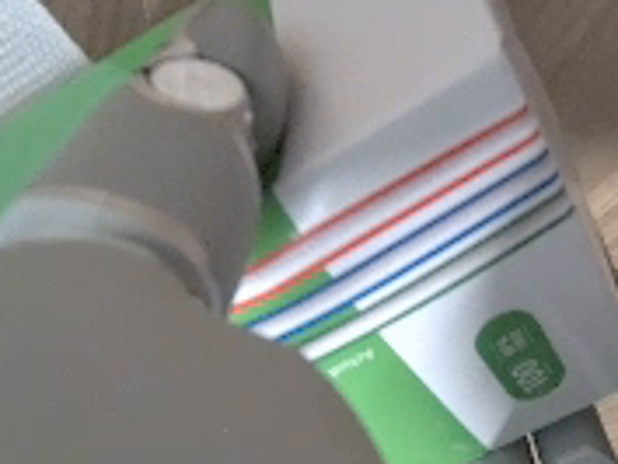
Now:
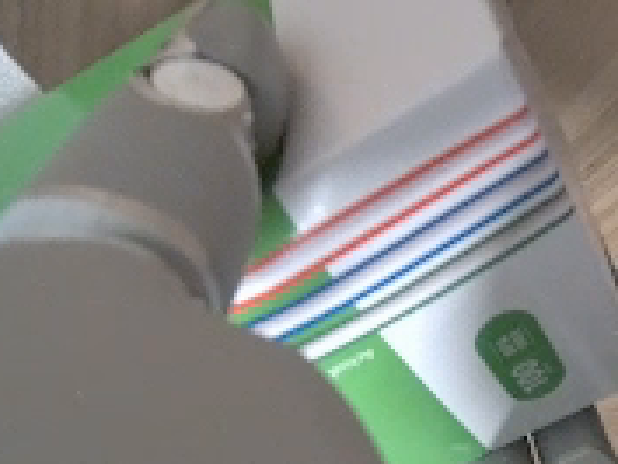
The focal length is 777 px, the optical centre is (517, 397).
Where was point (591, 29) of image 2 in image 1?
[595, 147]
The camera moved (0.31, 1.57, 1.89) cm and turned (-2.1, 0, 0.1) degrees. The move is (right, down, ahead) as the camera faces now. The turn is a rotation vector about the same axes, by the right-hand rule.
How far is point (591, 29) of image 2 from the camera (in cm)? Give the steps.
In image 1: (595, 147)
Lens distortion: small, but non-square pixels can throw off triangulation
Estimated depth ~ 22.3 cm
